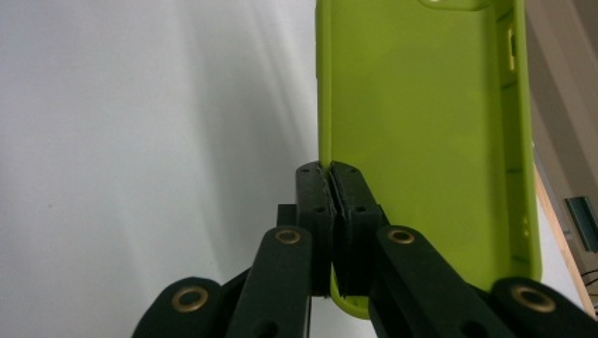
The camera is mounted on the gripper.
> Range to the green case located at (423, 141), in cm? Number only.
10
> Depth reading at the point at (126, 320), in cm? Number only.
12
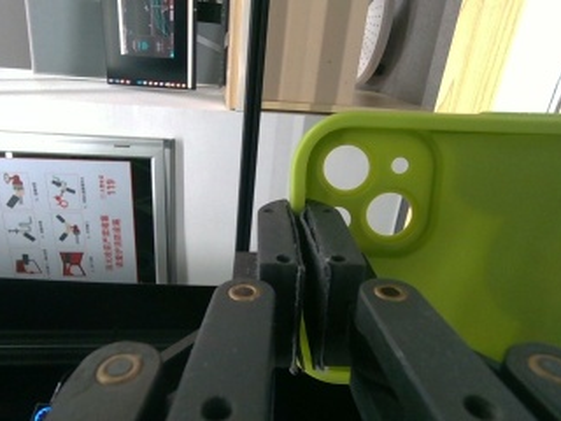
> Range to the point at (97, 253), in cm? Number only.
131
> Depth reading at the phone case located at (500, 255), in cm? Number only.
13
